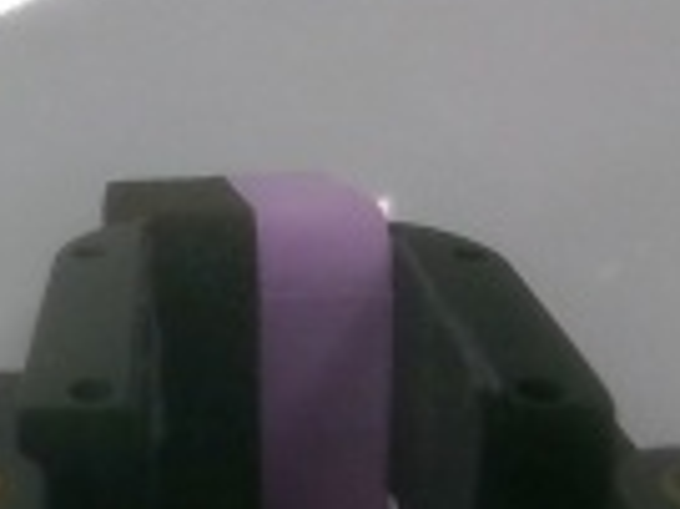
1. Say the depth of the surface at [657, 259]. Give it in centimeters.
Roughly 20.0 cm from the viewpoint.
2. What's the camera's distance to the surface at [612, 244]? Give it in centimeters.
Roughly 19.7 cm from the viewpoint.
3. In terms of depth, which comes first from the camera: the surface at [108, 98] or the surface at [632, 52]?
Looks like the surface at [108, 98].
4. Which is closer: the surface at [294, 229], the surface at [617, 108]?
It looks like the surface at [294, 229] is nearer.
5. The surface at [113, 113] — depth? Give it in centimeters.
The camera is 17.1 cm from the surface at [113, 113].
6. Can you estimate how far the surface at [617, 108] is from the surface at [113, 113]? Give it in centimeters.
Roughly 8.8 cm in a straight line.
7. Tell me how far it is between the surface at [632, 52] and the surface at [657, 259]. Give it in centimeters.
My estimate is 3.6 cm.
